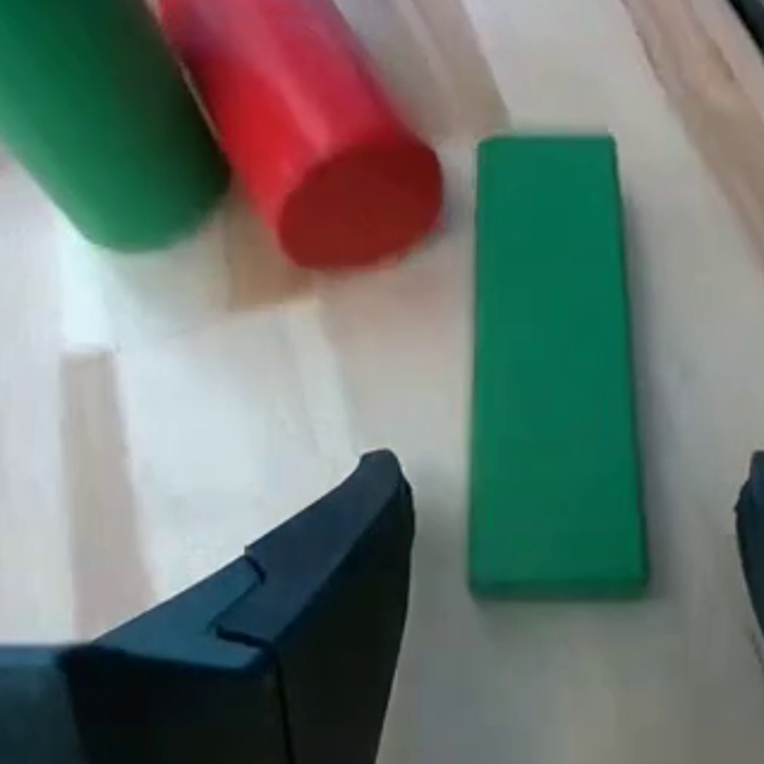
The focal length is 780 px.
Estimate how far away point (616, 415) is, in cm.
10.6
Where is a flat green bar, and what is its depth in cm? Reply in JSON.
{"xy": [556, 365], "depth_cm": 11.0}
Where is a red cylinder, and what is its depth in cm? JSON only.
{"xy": [302, 99], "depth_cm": 11.5}
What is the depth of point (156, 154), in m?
0.121
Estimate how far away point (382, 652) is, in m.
0.087
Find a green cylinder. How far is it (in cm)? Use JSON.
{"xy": [51, 65], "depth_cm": 10.1}
